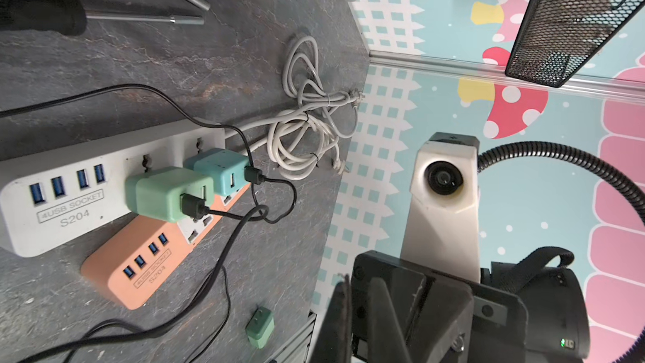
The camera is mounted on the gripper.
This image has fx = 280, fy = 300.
* **fingertip distance (the green adapter near (154, 189)) (centimetres):** 17.9
* **the white power strip near (44, 198) lateral side vs the fingertips:** left
* **the orange power strip near (129, 267) separation from fingertips (centimetres):** 22.9
* **fingertips to the white power strip near (44, 198) along approach axis (centimetres):** 7.2
